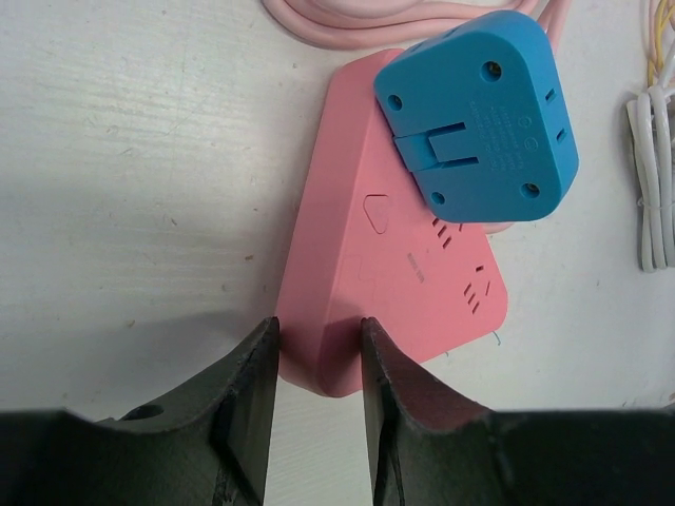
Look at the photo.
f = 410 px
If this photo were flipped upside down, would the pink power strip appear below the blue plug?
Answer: No
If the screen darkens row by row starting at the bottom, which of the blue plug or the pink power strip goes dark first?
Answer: The pink power strip
